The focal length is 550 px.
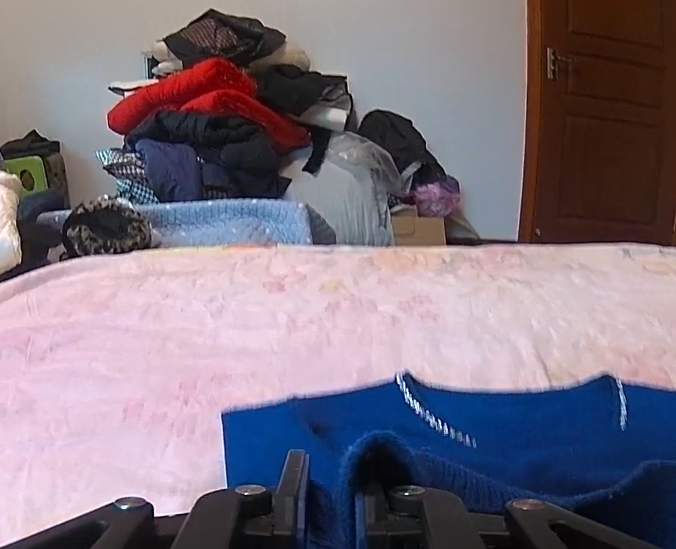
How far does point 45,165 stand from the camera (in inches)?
95.25

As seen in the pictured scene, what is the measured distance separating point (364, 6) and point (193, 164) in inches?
46.12

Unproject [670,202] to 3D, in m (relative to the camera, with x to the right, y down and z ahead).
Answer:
(1.698, -0.411, 2.416)

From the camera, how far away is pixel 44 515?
0.959 feet

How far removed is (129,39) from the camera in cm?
237.3

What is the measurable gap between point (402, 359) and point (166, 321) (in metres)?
0.259

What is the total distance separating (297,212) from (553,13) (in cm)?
191.2

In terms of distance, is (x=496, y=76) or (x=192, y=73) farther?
(x=496, y=76)

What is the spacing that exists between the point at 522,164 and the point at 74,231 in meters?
2.146

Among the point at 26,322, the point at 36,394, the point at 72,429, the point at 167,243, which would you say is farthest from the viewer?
the point at 167,243

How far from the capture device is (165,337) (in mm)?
535

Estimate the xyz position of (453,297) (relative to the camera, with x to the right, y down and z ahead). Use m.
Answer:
(0.134, 0.026, 0.628)

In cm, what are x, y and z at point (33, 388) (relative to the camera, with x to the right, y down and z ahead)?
(-27.7, 9.8, 43.4)

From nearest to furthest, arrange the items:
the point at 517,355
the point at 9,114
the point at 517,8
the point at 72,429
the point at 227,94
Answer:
the point at 72,429
the point at 517,355
the point at 227,94
the point at 517,8
the point at 9,114

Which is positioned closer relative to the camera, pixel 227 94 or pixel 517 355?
pixel 517 355

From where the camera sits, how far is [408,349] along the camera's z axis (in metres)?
0.510

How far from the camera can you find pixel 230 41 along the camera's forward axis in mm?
1873

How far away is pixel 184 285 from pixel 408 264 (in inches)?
11.73

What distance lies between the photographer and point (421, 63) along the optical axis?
2.338 m

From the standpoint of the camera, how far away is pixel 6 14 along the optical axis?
2335 millimetres

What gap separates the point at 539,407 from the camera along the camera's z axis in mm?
405

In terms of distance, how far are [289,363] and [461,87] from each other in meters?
2.184

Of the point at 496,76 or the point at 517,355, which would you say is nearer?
the point at 517,355
